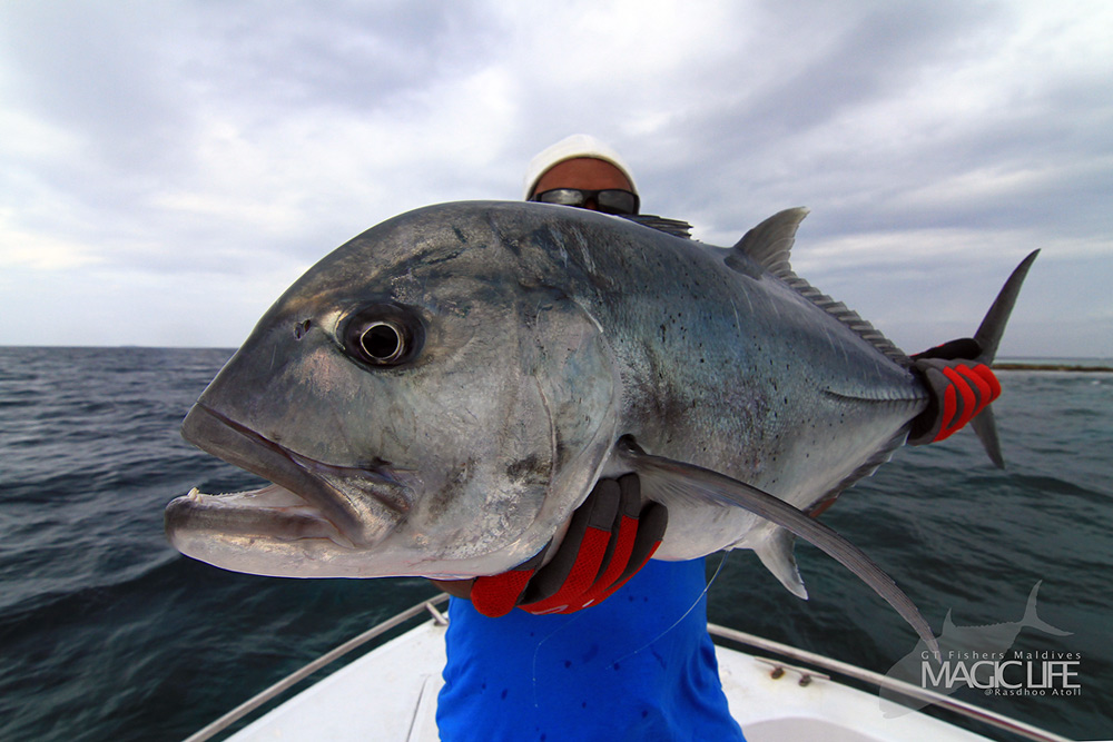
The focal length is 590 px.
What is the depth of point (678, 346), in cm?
43.5
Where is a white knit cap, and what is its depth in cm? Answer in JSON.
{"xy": [572, 154], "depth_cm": 78.2}
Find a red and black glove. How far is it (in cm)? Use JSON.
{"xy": [582, 556], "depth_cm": 41.5}
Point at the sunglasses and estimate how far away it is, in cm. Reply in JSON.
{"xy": [599, 196], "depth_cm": 77.4}
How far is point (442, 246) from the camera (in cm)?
37.4
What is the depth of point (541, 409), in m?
0.347
